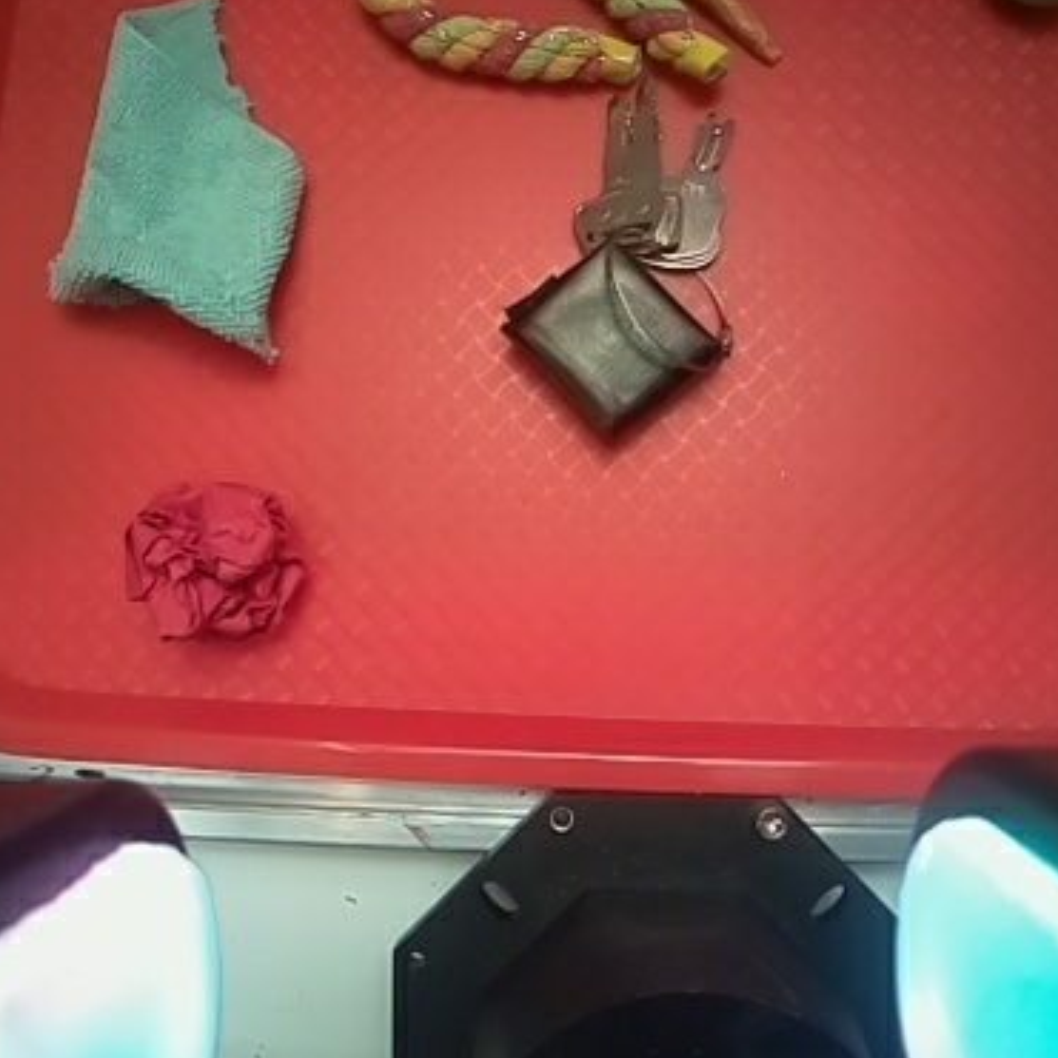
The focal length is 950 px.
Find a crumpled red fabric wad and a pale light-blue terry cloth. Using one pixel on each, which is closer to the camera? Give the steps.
Crumpled red fabric wad: at (218, 557), depth ≈ 25.8 cm
Pale light-blue terry cloth: at (175, 178), depth ≈ 29.9 cm
Comparison: 25.8 < 29.9
Closer: crumpled red fabric wad
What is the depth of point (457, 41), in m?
0.296
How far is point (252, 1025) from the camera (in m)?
0.282
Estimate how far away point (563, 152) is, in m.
0.306
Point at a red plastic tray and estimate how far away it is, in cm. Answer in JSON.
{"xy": [939, 663], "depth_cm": 28.6}
